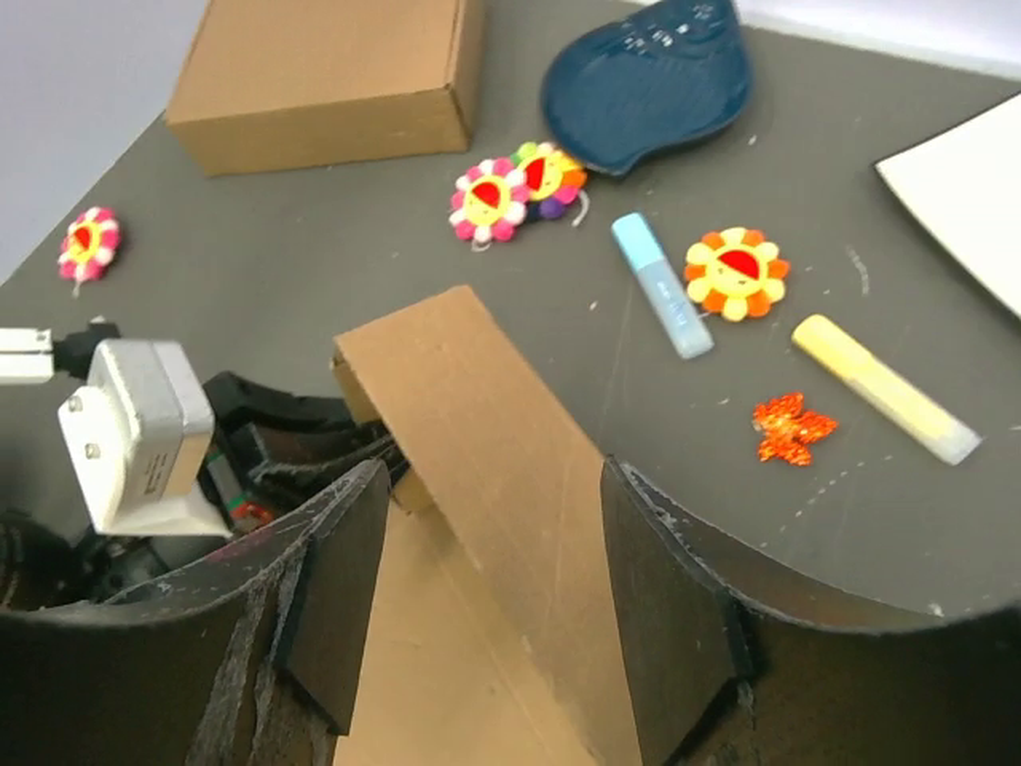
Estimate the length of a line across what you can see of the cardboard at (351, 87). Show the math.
Actual span: about 26.9 cm
Endpoints: (176, 87), (477, 87)
Apparent span = 477 - 176 = 301 px
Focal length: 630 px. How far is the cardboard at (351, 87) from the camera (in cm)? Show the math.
Distance from the camera = focal length * actual span / apparent span = 630 * 26.9 / 301 = 56.3 cm
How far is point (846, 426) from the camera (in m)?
0.38
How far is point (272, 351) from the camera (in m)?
0.49
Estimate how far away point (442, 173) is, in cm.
52.8
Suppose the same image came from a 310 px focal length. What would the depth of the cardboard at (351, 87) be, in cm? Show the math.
Distance from the camera = focal length * actual span / apparent span = 310 * 26.9 / 301 = 27.7 cm
